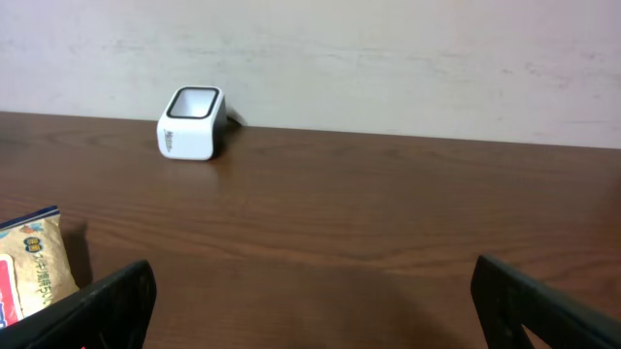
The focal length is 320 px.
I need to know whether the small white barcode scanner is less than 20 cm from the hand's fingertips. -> no
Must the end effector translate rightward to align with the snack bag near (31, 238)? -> no
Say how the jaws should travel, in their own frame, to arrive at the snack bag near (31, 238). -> 25.6 cm to the left, 10.4 cm down, 16.3 cm forward
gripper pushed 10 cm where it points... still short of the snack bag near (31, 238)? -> yes
